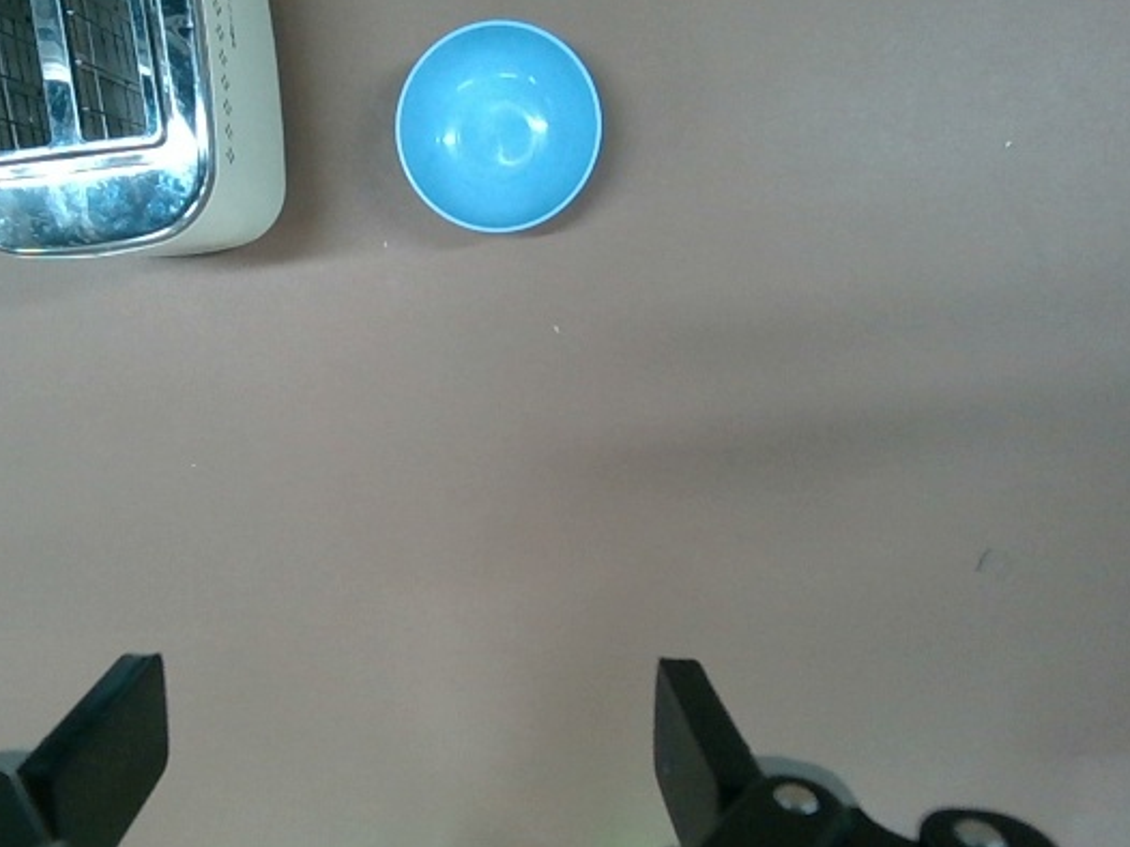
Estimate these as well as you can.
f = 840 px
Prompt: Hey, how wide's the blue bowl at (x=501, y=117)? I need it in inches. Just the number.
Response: 5.3

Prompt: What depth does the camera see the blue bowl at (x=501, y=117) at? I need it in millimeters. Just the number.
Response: 576

